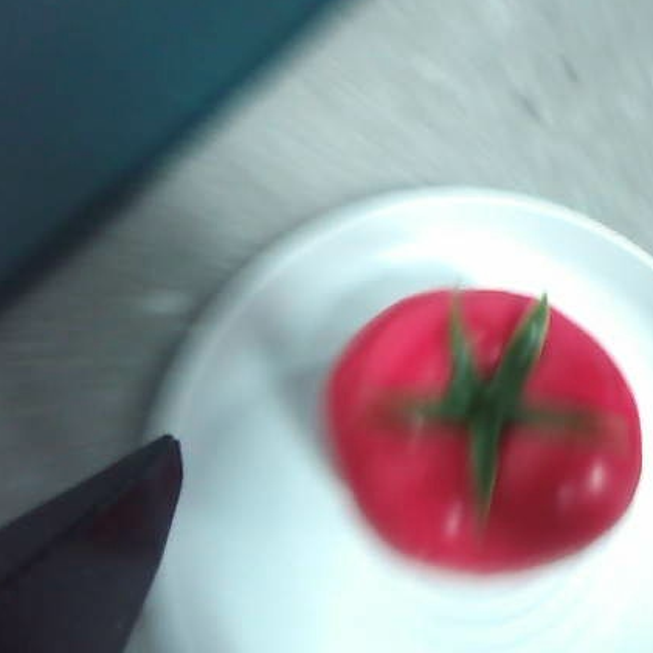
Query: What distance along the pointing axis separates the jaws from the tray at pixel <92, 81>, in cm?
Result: 14.5 cm.
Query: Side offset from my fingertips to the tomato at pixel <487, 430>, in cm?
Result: 1.3 cm to the right.
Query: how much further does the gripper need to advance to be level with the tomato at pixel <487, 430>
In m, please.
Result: 0.036 m.
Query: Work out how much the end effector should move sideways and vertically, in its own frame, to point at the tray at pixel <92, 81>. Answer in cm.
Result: 11.5 cm to the left / 5.0 cm up.
